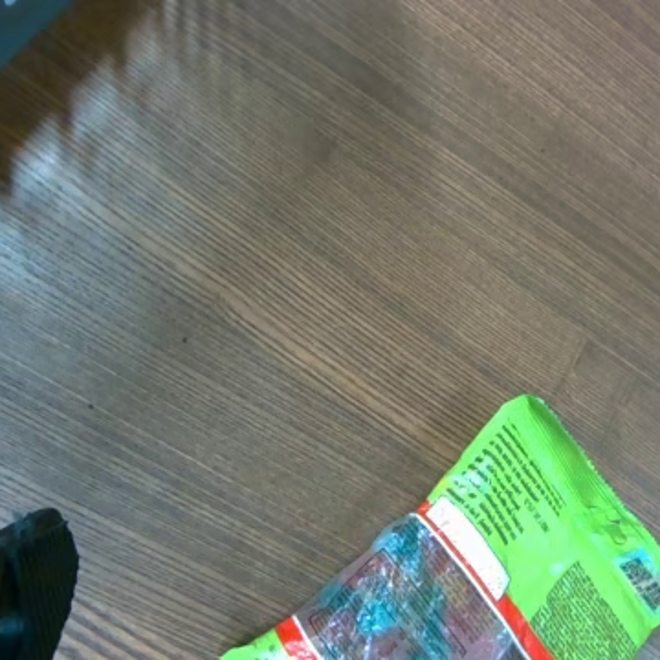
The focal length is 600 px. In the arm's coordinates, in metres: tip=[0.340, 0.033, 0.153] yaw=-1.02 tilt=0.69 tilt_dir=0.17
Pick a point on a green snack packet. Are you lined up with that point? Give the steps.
Green snack packet: pixel (512, 574)
Where the gripper would land if lowered straight down: (254, 477)
Error right in the picture ~ 0.110 m
Error up in the picture ~ -0.041 m
Picture right, in the arm's axes = (cos(yaw), sin(yaw)) = (cos(-1.02), sin(-1.02)) = (0.523, -0.852)
Picture up, in the arm's axes = (-sin(yaw), cos(yaw)) = (0.852, 0.523)
Move = error right * picture right + error up * picture up = 0.110 * (0.523, -0.852) + (-0.041) * (0.852, 0.523) = (0.023, -0.115) m
Target = tip + move = (0.340, 0.033) + (0.023, -0.115) = (0.363, -0.082) m
Distance to move = sqrt(0.023**2 + (-0.115)**2) = 0.117 m
Lined up (within 0.02 m)? 0.117 >= 0.02, so no
